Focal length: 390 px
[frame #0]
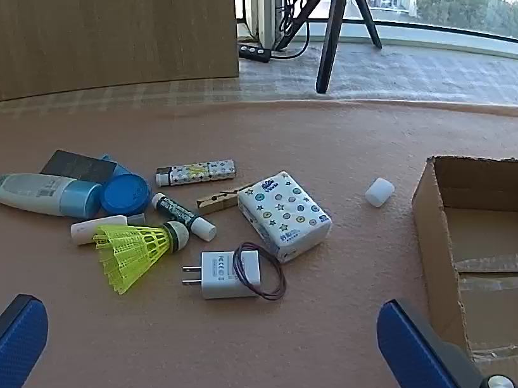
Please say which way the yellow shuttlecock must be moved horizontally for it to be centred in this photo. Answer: Right.
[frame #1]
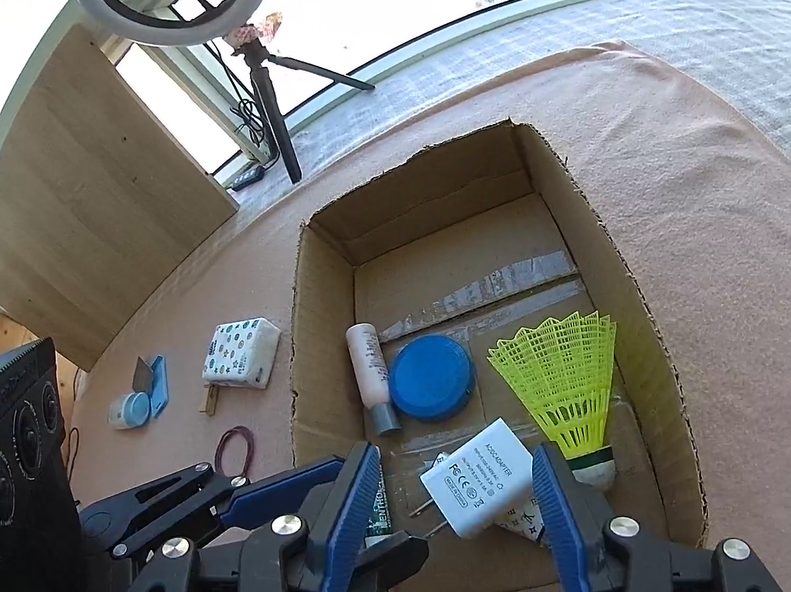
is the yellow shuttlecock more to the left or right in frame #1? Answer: Right.
